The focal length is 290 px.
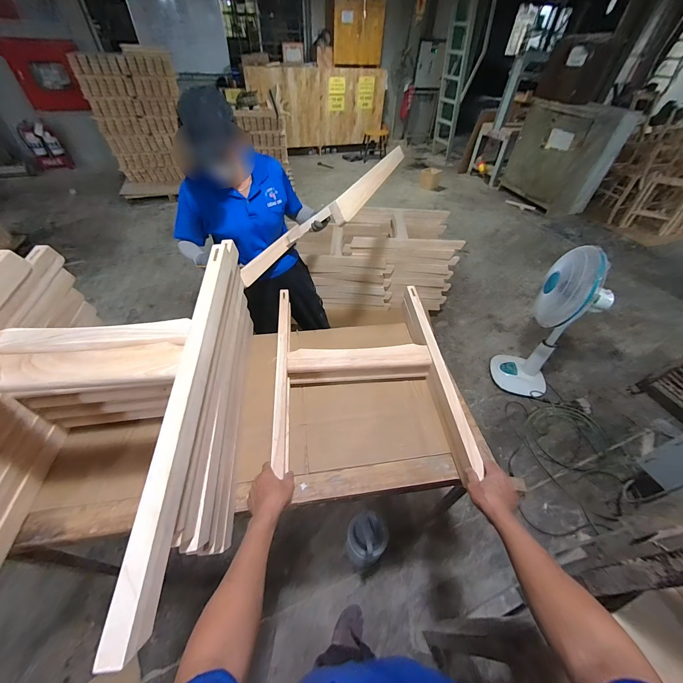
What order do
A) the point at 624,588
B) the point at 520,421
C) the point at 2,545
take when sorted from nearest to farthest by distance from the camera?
the point at 624,588
the point at 2,545
the point at 520,421

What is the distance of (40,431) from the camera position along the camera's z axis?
2.439 feet

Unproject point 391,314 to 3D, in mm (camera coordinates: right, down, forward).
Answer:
(393, -215, 2317)

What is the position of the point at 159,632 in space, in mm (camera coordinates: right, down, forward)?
(-691, 1107, 1112)

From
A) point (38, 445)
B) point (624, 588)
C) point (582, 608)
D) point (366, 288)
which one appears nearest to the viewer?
point (582, 608)

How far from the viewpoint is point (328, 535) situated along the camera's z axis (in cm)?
131.9

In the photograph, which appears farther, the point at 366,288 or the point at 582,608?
the point at 366,288

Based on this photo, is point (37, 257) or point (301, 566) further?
point (301, 566)

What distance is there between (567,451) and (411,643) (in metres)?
1.184

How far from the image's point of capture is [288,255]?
130.4cm

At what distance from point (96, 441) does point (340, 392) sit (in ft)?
2.222

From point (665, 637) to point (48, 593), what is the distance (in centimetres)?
188.8

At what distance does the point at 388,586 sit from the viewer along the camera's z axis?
1206mm

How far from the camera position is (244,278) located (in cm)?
112.2

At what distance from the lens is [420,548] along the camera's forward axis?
1.272 m

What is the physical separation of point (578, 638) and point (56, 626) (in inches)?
67.85

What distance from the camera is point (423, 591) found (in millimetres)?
1193

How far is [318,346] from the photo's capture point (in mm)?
1095

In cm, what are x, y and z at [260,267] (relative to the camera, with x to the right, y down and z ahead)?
(-33.0, -30.1, 119.1)

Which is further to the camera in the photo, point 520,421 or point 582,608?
point 520,421

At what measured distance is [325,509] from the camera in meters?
1.360

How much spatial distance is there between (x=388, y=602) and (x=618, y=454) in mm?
1464

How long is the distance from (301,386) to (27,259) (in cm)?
78.0
